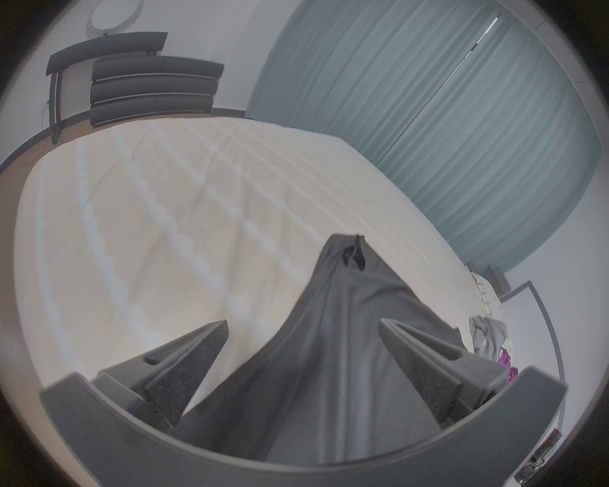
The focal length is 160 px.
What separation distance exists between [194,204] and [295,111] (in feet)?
5.837

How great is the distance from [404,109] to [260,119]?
1532 millimetres

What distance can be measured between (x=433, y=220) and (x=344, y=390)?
158.6cm

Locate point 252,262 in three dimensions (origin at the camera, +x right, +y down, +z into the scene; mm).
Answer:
(-55, 21, 171)

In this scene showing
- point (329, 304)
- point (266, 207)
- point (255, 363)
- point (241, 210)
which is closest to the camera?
point (255, 363)

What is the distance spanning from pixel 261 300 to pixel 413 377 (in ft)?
0.445

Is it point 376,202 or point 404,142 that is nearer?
point 376,202

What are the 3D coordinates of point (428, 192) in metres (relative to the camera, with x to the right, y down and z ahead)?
(1.049, -0.427, 1.141)

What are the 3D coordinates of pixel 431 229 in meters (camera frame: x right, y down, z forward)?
(0.774, -0.087, 0.839)

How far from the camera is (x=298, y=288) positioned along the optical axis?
18.2 cm

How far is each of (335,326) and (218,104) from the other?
2.197m

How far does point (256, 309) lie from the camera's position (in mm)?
144

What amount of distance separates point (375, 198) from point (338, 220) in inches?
11.90

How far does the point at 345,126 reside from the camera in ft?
4.080

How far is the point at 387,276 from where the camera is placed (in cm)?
27.1

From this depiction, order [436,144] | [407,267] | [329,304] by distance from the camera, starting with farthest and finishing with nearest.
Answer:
[436,144] → [407,267] → [329,304]

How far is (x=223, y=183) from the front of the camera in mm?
220

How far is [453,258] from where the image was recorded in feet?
2.518

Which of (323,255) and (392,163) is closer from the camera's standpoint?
(323,255)

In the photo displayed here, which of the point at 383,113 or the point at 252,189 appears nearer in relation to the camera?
the point at 252,189

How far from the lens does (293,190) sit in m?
0.298

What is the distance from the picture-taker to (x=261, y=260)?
179 mm

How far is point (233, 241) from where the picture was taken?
6.87 inches
